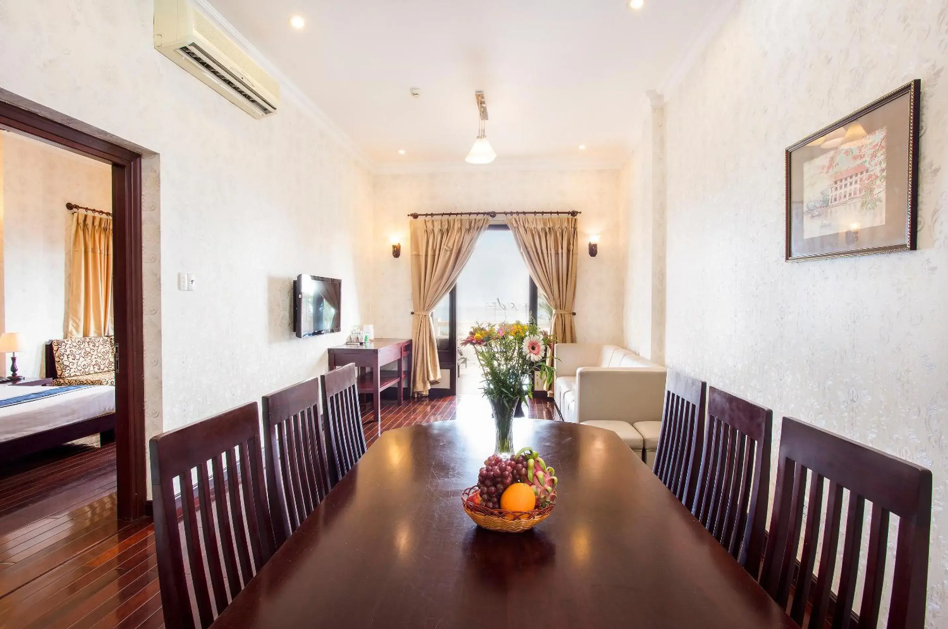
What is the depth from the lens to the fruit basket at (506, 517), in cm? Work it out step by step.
Edges: (460, 497), (550, 514)
Physical size parallel to the image plane ≈ 20.8 cm
Apparent size = √((550 - 460)² + (514 - 497)²) = 92 px
Focal length ≈ 470 px
Distance from the camera = focal length · physical size / apparent size = 470 · 20.8 / 92 = 106.3 cm
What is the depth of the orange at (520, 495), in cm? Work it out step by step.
Edges: (500, 497), (536, 497)
Physical size parallel to the image plane ≈ 8.1 cm
Apparent size = 536 - 500 = 36 px
Distance from the camera = focal length · physical size / apparent size = 470 · 8.1 / 36 = 105.8 cm
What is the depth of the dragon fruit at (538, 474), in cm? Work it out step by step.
Edges: (517, 452), (554, 502)
Physical size parallel to the image plane ≈ 15.0 cm
Apparent size = √((554 - 517)² + (502 - 452)²) = 62 px
Distance from the camera = focal length · physical size / apparent size = 470 · 15.0 / 62 = 113.7 cm
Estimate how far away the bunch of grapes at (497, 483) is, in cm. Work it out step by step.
Edges: (497, 454), (497, 508)
Physical size parallel to the image plane ≈ 12.7 cm
Apparent size = 508 - 454 = 54 px
Distance from the camera = focal length · physical size / apparent size = 470 · 12.7 / 54 = 110.5 cm
